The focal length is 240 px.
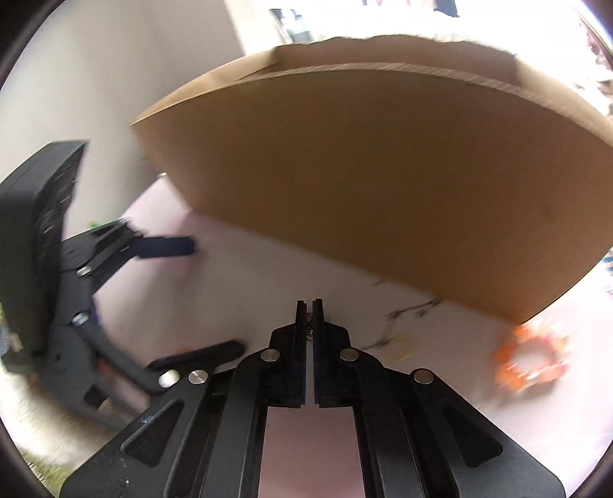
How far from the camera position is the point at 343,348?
0.082m

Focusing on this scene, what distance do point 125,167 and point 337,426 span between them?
131.8cm

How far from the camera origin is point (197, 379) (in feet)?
0.204

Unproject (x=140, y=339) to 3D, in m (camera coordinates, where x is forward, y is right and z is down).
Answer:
(0.120, -0.116, 0.059)

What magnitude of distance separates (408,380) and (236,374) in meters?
0.056

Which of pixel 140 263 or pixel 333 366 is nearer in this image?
pixel 333 366

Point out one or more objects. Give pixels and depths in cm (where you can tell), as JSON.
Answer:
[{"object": "cardboard box", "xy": [383, 184]}, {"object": "small gold ring", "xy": [399, 341]}, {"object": "orange bead bracelet", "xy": [531, 362]}, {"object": "tabletop", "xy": [268, 291], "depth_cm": 12.1}, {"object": "small metal trinket", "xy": [309, 328]}]

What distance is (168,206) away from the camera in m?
0.205

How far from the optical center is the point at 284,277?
124 millimetres

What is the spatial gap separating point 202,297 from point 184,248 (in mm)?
46

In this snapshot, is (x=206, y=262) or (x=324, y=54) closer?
(x=206, y=262)

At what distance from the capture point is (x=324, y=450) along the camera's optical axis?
0.070 meters

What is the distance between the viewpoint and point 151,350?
113 millimetres

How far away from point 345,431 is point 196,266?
5.16 inches

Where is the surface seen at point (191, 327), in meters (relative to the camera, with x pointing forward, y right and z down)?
(0.118, -0.069, 0.043)

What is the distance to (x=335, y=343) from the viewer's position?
8.6cm

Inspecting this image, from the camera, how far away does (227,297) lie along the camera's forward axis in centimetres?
12.4

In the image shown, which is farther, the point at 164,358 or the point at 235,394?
the point at 164,358
